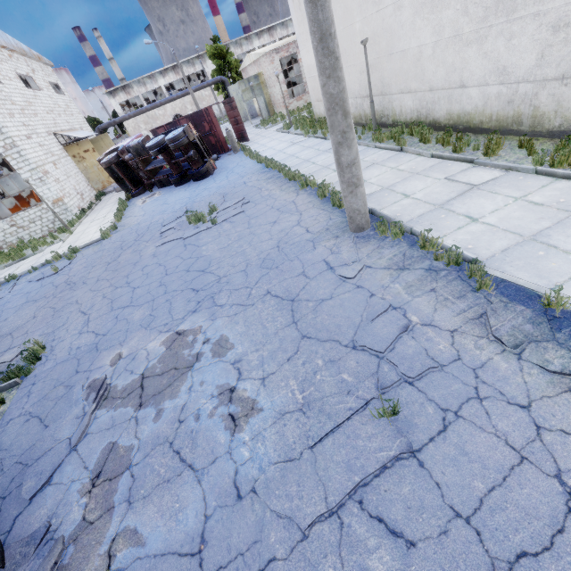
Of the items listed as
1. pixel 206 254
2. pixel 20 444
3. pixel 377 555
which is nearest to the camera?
pixel 377 555

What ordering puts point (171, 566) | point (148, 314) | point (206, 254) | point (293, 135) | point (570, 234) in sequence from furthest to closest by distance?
point (293, 135)
point (206, 254)
point (148, 314)
point (570, 234)
point (171, 566)

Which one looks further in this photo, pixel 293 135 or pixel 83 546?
pixel 293 135

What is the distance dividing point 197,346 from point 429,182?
694 centimetres

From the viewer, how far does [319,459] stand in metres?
3.15

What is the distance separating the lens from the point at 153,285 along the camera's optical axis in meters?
7.96

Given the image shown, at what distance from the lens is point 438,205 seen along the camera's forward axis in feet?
21.1

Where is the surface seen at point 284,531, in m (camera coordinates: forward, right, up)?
(2.79, -0.01, -2.40)

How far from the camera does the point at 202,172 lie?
655 inches

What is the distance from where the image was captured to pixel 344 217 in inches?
294

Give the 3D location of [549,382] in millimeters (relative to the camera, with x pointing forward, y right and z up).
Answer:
(3047, 2814, -1033)

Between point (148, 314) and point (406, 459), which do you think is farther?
point (148, 314)

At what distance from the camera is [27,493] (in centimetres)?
399

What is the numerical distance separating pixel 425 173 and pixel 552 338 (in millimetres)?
5928

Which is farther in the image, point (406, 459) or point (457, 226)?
point (457, 226)

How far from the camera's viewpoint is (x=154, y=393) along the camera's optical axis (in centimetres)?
477

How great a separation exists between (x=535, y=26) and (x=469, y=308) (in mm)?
7305

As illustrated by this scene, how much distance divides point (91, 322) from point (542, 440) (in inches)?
351

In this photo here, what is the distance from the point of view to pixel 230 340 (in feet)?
17.0

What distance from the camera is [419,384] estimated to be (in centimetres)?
347

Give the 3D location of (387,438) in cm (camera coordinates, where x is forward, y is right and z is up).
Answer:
(309, 111, -166)

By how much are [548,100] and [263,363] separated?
9078 mm

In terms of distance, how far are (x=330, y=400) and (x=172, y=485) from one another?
2192 mm
